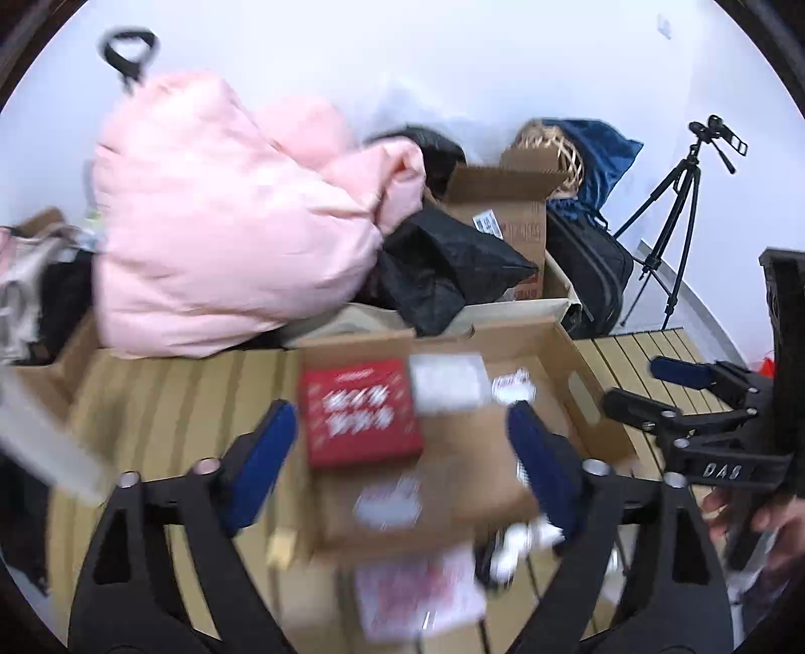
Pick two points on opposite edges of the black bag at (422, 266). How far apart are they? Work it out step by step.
Physical size ≈ 15.8 cm
Opposite edges: (383, 245), (487, 303)
Size in pixels = √((487 - 383)² + (303 - 245)²) = 119 px
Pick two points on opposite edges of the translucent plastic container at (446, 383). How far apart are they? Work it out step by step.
Physical size ≈ 6.2 cm
Opposite edges: (448, 354), (455, 412)
Size in pixels = √((455 - 448)² + (412 - 354)²) = 58 px
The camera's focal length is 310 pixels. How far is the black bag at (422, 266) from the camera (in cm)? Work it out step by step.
Distance from the camera = focal length × physical size / size in pixels = 310 × 15.8 / 119 = 41.2 cm
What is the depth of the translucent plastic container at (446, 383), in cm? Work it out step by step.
Distance from the camera = focal length × physical size / size in pixels = 310 × 6.2 / 58 = 33.1 cm
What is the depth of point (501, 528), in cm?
22.6
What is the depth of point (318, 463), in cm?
24.1
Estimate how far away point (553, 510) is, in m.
0.067
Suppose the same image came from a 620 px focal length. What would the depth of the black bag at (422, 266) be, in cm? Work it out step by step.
Distance from the camera = focal length × physical size / size in pixels = 620 × 15.8 / 119 = 82.3 cm
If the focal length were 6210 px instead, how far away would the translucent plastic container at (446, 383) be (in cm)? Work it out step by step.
Distance from the camera = focal length × physical size / size in pixels = 6210 × 6.2 / 58 = 663.8 cm
